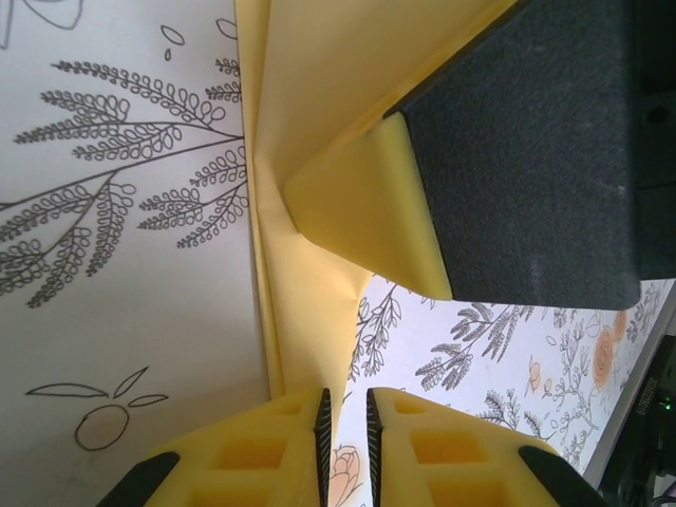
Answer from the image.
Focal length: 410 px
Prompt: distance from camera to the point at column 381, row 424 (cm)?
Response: Approximately 7.2cm.

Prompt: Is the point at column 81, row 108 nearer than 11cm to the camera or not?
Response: yes

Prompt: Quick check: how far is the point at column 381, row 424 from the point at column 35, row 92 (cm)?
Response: About 7.9cm.

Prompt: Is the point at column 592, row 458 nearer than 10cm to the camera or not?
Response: no

